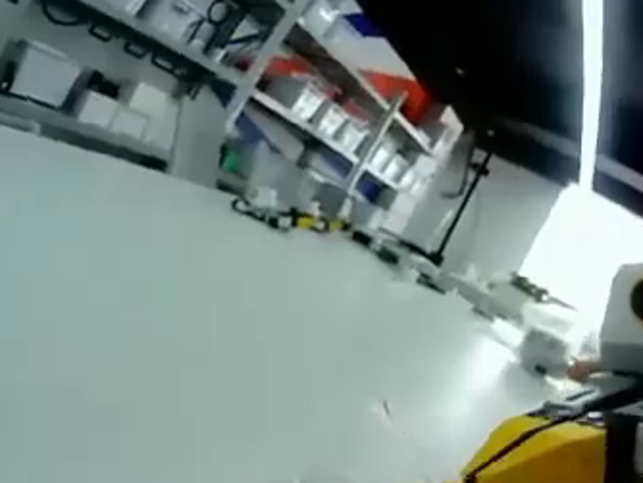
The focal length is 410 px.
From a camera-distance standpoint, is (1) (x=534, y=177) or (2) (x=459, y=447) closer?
(2) (x=459, y=447)

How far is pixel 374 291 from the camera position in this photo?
37.01 inches

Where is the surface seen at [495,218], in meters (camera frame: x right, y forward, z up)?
(2.309, 5.116, 0.357)

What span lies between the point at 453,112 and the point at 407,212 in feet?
4.49

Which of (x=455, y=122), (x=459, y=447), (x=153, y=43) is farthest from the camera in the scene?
(x=455, y=122)

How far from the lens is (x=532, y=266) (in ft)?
15.58

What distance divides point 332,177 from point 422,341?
10.214 ft

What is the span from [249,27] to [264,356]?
284.9 cm

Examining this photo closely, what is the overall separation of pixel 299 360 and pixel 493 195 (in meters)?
5.40

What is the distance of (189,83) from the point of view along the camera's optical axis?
2.55 metres

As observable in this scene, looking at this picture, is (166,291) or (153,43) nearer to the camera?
(166,291)

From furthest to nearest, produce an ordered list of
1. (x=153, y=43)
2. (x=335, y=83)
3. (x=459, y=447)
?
(x=335, y=83) → (x=153, y=43) → (x=459, y=447)

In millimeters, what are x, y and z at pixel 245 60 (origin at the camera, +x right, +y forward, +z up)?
(-571, 2527, 1209)

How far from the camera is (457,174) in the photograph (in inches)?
193.71

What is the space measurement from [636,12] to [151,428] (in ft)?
10.44

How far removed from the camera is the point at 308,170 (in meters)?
3.63

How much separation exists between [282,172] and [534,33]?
7.682 feet

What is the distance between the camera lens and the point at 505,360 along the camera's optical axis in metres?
0.85

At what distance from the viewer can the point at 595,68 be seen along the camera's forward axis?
220.3 cm

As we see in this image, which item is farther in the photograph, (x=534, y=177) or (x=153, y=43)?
(x=534, y=177)

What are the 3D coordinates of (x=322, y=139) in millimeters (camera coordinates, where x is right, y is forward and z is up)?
(-20, 3089, 784)

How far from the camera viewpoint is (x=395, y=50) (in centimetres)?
395.5

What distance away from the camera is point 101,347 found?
0.26m
